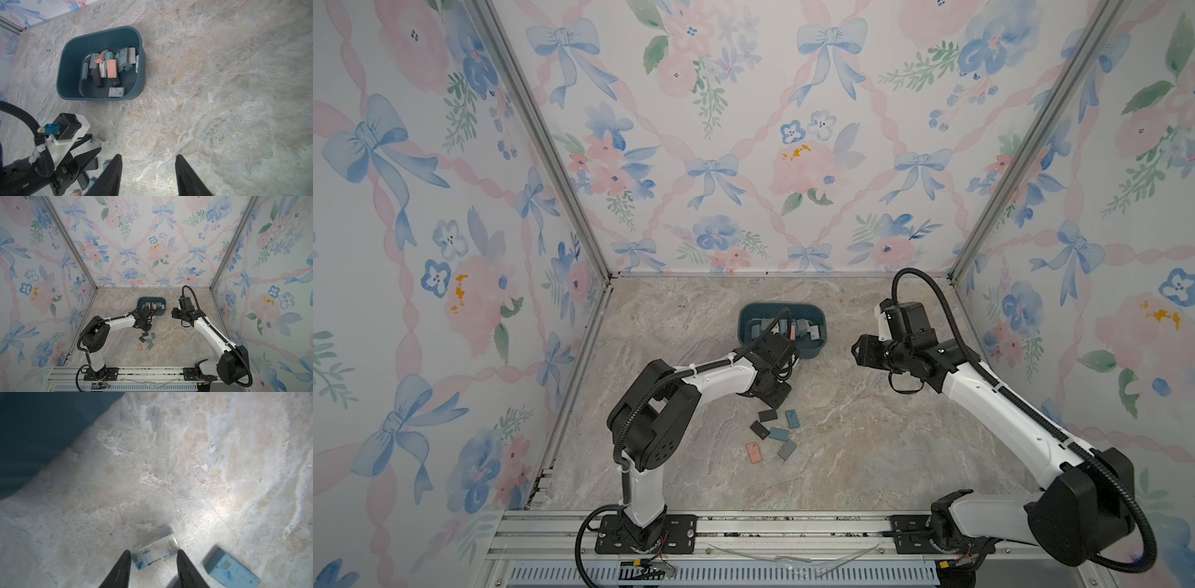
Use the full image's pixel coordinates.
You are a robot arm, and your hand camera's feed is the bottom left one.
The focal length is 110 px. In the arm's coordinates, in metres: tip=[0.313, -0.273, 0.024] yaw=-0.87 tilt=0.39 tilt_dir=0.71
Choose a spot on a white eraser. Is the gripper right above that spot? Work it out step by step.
White eraser: pixel (157, 549)
Spot straight below the gripper: (154, 553)
Offset right in the picture: about 0.002 m
Offset up in the picture: about 0.004 m
Picture right, in the arm's axes = (cos(yaw), sin(yaw)) = (cos(-0.87), sin(-0.87)) = (0.645, -0.764)
Picture up, in the arm's axes = (-sin(yaw), cos(yaw)) = (0.764, 0.645)
Move = offset right * picture right + offset up * picture up = 0.002 * (0.645, -0.764) + 0.004 * (0.764, 0.645) = (0.004, 0.001) m
Target = tip + move = (0.313, -0.273) + (0.004, 0.001) = (0.317, -0.272) m
Length of the move = sqrt(0.004^2 + 0.001^2) = 0.004 m
Lined up (within 0.02 m)? 0.004 < 0.02, so yes
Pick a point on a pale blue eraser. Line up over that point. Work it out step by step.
Pale blue eraser: pixel (232, 568)
Spot straight below the gripper: (154, 553)
Offset right in the picture: about 0.069 m
Offset up in the picture: about -0.015 m
Picture right, in the arm's axes = (cos(yaw), sin(yaw)) = (cos(-0.87), sin(-0.87)) = (0.645, -0.764)
Picture up, in the arm's axes = (-sin(yaw), cos(yaw)) = (0.764, 0.645)
Move = offset right * picture right + offset up * picture up = 0.069 * (0.645, -0.764) + (-0.015) * (0.764, 0.645) = (0.033, -0.062) m
Target = tip + move = (0.313, -0.273) + (0.033, -0.062) = (0.346, -0.335) m
Length of the move = sqrt(0.033^2 + (-0.062)^2) = 0.070 m
Already lined up (within 0.02 m)? 0.070 >= 0.02, so no
